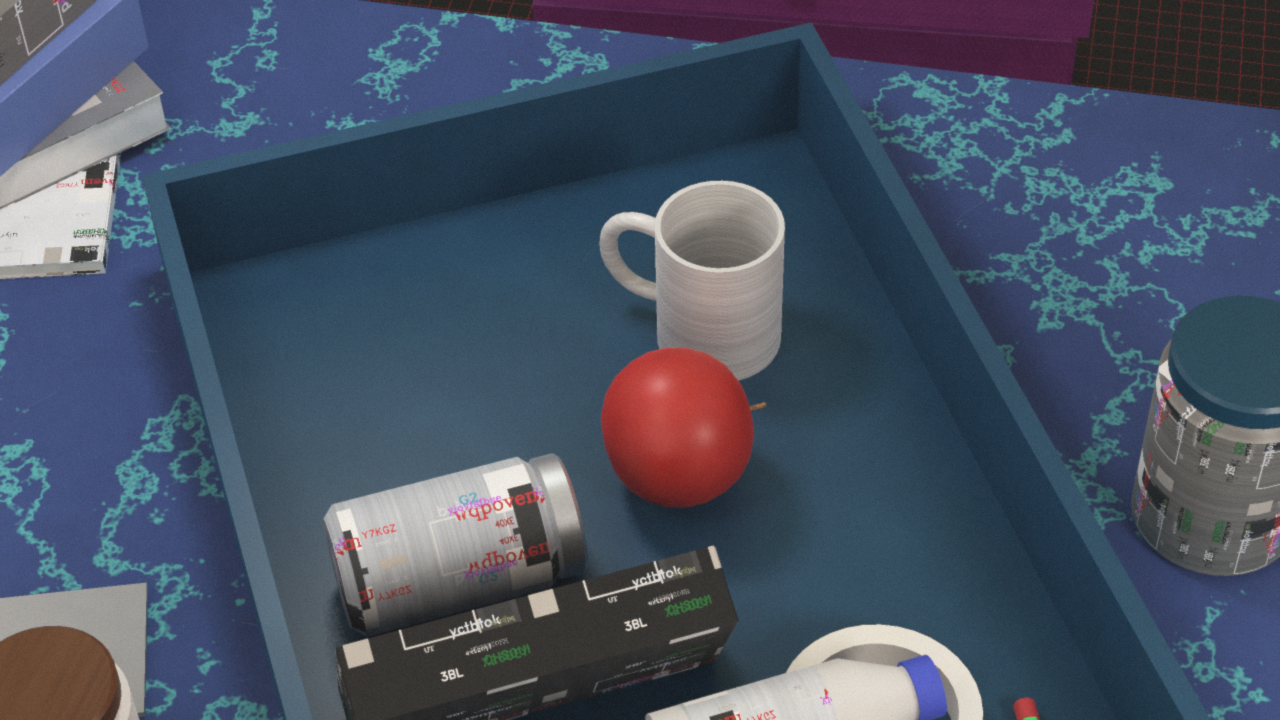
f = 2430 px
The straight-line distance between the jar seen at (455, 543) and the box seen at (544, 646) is 0.09 m.
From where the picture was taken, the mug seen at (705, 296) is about 1.29 m away.
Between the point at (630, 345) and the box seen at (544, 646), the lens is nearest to the box seen at (544, 646).
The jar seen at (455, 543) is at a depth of 1.20 m.
